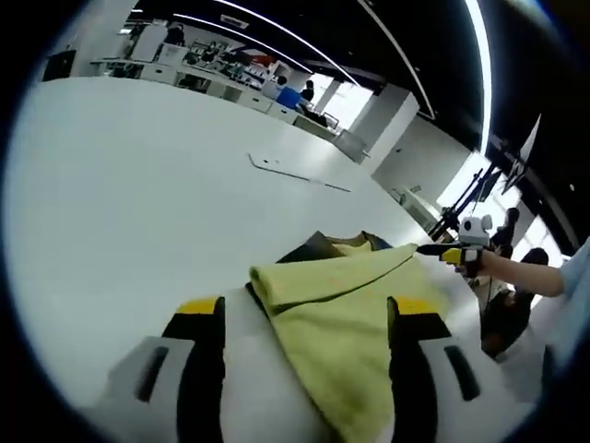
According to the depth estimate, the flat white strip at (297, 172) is 16 in from the camera.
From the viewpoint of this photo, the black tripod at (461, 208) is 31 in away.
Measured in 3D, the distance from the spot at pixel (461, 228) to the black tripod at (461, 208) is 26 in.
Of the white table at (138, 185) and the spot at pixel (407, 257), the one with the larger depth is the spot at pixel (407, 257).
